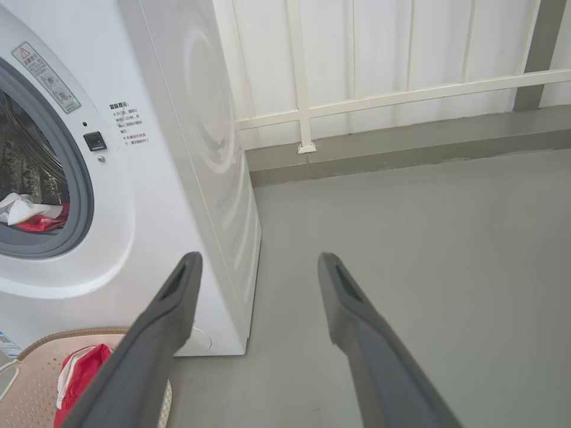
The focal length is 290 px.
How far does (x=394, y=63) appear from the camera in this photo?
3.470 ft

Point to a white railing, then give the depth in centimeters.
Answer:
[299, 71], 100.4 centimeters

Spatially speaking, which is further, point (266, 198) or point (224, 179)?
point (266, 198)

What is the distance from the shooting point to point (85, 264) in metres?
0.437

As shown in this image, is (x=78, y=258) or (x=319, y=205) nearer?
(x=78, y=258)

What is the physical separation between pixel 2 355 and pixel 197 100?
0.798 meters

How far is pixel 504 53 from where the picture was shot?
104.5cm

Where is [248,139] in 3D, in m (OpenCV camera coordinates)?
(-0.151, -0.304, 1.179)

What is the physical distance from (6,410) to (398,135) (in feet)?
4.315

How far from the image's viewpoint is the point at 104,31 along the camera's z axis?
0.822 ft

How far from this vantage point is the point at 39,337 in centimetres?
52.8

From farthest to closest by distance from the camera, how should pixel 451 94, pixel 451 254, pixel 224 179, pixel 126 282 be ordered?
1. pixel 451 94
2. pixel 451 254
3. pixel 224 179
4. pixel 126 282

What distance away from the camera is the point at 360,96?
44.17 inches

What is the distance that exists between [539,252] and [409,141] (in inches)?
21.98

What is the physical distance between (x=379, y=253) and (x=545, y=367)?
13.54 inches

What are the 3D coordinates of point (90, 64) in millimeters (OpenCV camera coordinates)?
(-192, -149, 265)

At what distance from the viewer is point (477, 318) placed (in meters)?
0.562

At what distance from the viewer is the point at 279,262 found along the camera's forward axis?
763 millimetres
